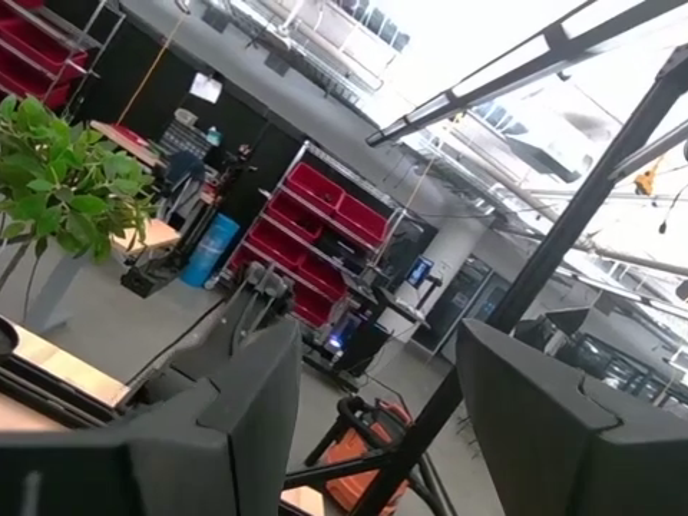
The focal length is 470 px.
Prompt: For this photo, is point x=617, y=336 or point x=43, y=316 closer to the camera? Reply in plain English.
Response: Point x=43, y=316 is in front.

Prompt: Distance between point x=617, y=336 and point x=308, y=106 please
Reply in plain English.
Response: Best guess: 413 cm.

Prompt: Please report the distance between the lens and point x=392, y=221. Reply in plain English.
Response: That's 507 cm.

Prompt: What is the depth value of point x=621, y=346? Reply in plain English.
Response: About 489 cm from the camera.

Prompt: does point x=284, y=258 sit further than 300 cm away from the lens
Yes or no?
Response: yes

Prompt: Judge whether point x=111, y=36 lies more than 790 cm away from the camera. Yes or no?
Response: no

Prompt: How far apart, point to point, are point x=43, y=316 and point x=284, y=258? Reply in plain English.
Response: Close to 285 cm.

